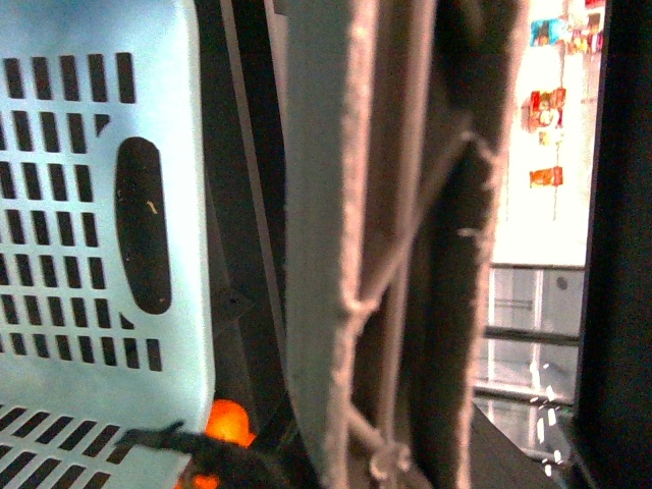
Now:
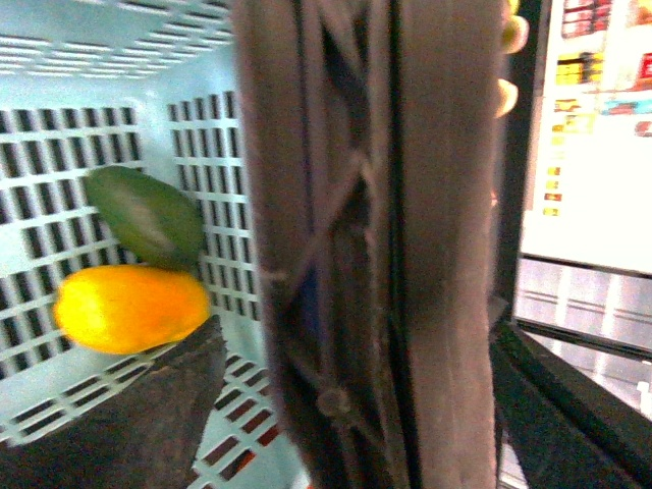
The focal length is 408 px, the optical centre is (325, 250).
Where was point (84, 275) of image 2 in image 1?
out of view
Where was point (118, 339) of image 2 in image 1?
out of view
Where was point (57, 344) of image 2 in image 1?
out of view
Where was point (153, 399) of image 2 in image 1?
on the gripper
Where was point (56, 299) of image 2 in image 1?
out of view
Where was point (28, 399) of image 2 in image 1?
out of view
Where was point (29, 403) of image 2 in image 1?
out of view
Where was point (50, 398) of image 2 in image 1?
out of view
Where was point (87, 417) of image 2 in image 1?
on the gripper
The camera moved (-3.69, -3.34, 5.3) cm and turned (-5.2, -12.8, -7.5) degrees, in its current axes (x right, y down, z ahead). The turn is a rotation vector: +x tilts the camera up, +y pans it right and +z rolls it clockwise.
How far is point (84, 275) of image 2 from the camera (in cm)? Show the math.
Same point in image 1: out of view, so can't triangulate
Depth by eye ≈ 27.9 cm
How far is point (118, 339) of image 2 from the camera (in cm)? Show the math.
Same point in image 1: out of view, so can't triangulate
Depth by eye ≈ 28.4 cm
